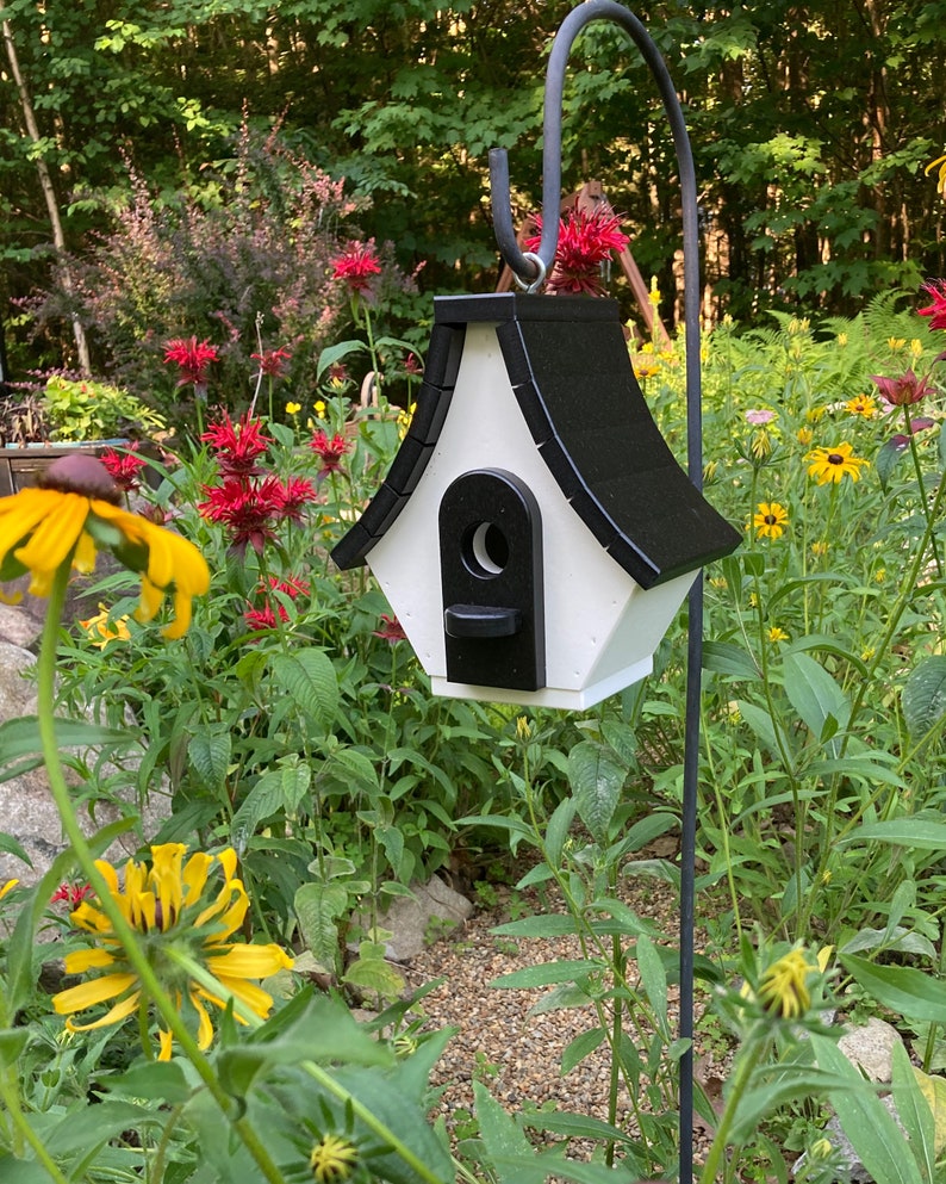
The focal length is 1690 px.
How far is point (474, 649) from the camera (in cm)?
110.3
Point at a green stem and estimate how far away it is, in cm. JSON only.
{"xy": [921, 488], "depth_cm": 132.0}
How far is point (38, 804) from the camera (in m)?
1.912
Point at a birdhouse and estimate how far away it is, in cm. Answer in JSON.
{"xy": [533, 507], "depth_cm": 107.6}
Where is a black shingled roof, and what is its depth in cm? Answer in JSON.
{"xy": [565, 432], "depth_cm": 105.3}
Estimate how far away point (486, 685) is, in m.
1.108
